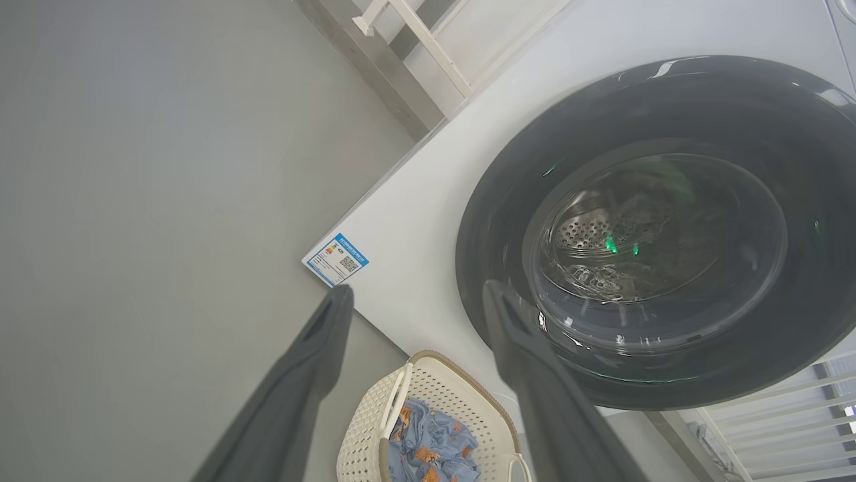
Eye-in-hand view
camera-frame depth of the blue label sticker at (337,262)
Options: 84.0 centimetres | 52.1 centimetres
52.1 centimetres

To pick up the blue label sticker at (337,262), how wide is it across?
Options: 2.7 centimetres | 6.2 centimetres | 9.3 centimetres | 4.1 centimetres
6.2 centimetres

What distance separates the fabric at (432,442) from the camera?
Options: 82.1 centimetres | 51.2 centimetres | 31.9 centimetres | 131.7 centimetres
51.2 centimetres

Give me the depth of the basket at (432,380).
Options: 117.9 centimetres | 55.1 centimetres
55.1 centimetres

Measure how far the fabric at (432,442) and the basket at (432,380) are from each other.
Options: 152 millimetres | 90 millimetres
90 millimetres

